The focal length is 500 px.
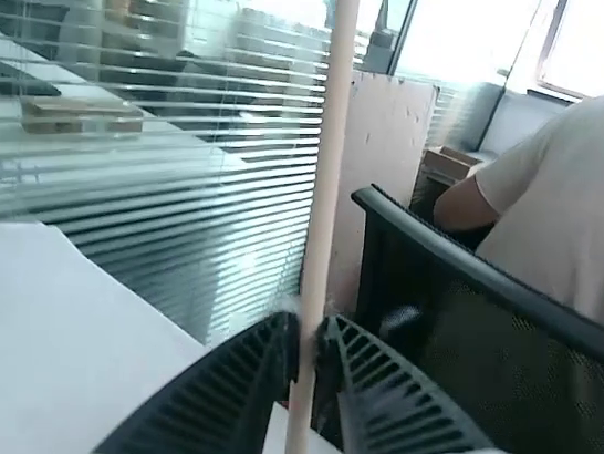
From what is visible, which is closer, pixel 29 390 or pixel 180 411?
pixel 180 411

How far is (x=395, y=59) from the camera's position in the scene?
127.4cm

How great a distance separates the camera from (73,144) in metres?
0.76

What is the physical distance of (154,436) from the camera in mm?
86

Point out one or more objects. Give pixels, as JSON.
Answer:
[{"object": "wooden chopstick", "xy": [327, 197]}]

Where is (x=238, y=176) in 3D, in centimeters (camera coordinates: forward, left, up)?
(104.5, 13.1, 10.4)

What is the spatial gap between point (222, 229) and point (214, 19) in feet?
1.33

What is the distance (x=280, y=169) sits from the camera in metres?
1.13

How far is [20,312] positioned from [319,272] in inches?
17.92

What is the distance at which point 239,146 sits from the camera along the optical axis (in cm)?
102.0

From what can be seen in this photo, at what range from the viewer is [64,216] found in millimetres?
780

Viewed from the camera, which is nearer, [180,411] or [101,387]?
[180,411]

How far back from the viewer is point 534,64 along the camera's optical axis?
6.818ft

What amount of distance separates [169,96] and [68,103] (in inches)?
6.76

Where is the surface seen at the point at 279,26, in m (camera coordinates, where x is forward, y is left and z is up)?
(0.990, 0.043, 0.390)

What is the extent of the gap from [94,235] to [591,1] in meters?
2.10

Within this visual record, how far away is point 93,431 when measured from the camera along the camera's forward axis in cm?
39.4

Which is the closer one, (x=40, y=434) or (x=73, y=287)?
(x=40, y=434)
